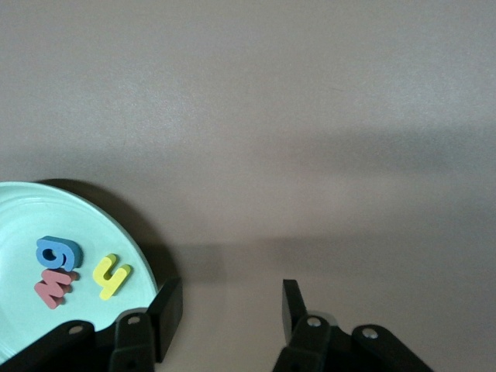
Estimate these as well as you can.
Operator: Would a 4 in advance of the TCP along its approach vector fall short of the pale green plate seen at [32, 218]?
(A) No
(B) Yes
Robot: A
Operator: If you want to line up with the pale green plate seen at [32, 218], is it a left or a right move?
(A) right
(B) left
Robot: B
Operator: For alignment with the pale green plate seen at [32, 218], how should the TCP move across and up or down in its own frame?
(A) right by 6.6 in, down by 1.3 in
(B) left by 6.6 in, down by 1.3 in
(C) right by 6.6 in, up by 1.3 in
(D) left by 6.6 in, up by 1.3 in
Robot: D
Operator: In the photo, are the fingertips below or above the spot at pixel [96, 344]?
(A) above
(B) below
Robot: A
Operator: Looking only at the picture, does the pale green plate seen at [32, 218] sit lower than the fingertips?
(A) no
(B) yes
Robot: A
